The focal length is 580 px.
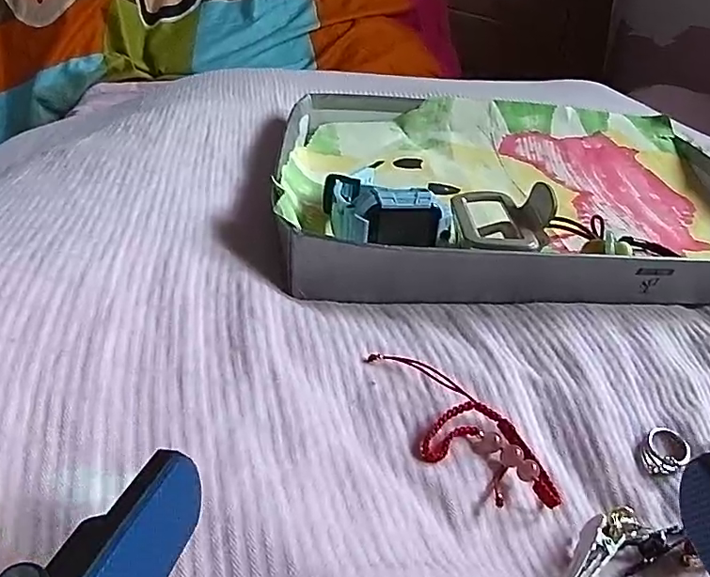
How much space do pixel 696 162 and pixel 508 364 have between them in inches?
13.79

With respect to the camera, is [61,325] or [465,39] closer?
[61,325]

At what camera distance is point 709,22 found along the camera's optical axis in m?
1.241

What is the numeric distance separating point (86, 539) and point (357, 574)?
79mm

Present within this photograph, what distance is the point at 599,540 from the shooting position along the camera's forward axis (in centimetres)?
16.2

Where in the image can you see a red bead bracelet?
(510, 456)

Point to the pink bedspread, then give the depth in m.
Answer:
(121, 316), 0.195 m

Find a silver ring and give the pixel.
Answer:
(667, 449)

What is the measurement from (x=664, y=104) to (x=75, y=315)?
1303 mm

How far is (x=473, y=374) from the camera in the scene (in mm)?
221

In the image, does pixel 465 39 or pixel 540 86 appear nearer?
pixel 540 86

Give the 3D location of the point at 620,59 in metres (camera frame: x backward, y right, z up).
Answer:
(-1.645, 0.844, 0.760)

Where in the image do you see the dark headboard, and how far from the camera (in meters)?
(526, 15), 1.581 meters

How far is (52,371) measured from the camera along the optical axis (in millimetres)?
160

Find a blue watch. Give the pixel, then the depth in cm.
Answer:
(389, 212), 26.9 cm

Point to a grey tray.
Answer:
(544,285)

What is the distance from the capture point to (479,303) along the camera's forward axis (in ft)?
0.884

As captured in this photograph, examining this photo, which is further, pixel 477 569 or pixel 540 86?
pixel 540 86

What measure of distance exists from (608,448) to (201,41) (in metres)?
1.208

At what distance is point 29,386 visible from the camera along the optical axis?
5.97 inches

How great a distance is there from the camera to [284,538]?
140 mm

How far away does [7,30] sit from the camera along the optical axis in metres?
0.999

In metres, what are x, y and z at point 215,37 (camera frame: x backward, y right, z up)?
(-1.161, -0.318, 0.544)
